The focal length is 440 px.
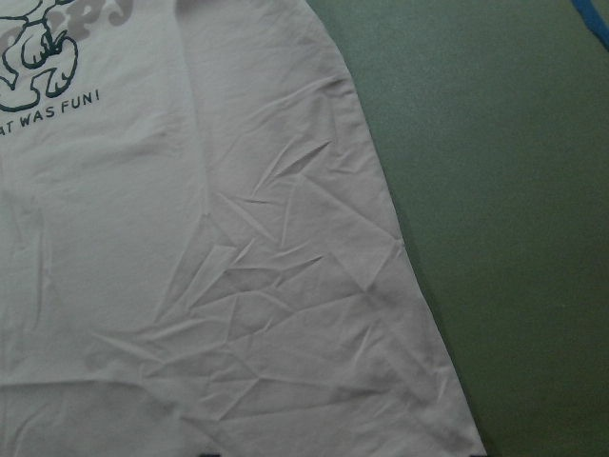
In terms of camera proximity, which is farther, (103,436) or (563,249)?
(103,436)

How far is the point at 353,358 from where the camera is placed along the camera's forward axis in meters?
0.24

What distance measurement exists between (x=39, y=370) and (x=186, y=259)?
0.387 ft

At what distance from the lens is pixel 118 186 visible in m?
0.31

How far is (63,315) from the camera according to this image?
11.34 inches

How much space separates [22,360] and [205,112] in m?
0.20

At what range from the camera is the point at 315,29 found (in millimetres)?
309

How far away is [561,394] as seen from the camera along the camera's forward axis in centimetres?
21.5

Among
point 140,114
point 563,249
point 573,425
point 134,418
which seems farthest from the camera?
point 140,114

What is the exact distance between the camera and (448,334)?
23.5cm

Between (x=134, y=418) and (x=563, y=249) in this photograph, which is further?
(x=134, y=418)

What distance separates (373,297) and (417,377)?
0.155 feet

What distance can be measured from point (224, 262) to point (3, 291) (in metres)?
0.16

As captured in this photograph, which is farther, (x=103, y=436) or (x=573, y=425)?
(x=103, y=436)

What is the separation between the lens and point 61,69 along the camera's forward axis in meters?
0.35

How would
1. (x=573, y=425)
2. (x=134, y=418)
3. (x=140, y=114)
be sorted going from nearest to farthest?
(x=573, y=425) → (x=134, y=418) → (x=140, y=114)

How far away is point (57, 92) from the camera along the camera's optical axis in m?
0.35

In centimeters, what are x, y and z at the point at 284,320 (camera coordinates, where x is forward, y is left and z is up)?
(25.6, 1.3, -5.4)

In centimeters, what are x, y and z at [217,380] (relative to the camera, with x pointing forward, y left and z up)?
(25.4, 5.1, -8.8)

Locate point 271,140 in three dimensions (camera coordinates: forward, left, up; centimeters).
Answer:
(29.3, 2.3, 5.8)

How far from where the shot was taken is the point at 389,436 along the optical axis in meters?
0.23

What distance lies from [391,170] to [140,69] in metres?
0.21

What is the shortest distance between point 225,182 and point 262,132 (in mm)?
42
